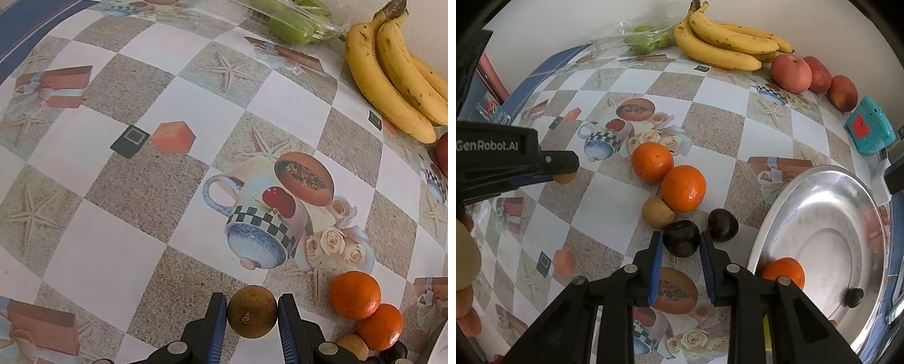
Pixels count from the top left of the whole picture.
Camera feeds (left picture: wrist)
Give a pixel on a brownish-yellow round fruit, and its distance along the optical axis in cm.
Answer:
[252, 311], 10.3 cm

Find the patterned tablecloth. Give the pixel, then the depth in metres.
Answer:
[101, 233], 0.144 metres

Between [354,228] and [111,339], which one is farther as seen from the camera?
[354,228]

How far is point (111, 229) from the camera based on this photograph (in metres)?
0.146

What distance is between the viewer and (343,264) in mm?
167

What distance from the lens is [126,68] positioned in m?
0.195

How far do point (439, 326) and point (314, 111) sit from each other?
0.258 metres

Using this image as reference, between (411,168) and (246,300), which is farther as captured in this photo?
(411,168)

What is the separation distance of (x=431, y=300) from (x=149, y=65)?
34.6cm

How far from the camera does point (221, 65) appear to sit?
0.700ft

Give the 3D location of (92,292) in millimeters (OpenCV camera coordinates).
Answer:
(-82, 62, 128)

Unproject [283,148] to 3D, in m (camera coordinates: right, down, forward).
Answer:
(0.046, -0.027, 0.193)

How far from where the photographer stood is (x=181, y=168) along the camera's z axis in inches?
6.72

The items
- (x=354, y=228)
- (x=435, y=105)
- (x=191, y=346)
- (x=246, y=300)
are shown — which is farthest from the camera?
(x=435, y=105)

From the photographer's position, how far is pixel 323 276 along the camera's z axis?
0.160 meters

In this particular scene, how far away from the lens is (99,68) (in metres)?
0.191

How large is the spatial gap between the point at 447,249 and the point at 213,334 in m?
0.285

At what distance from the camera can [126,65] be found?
0.644 ft

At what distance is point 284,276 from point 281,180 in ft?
0.225
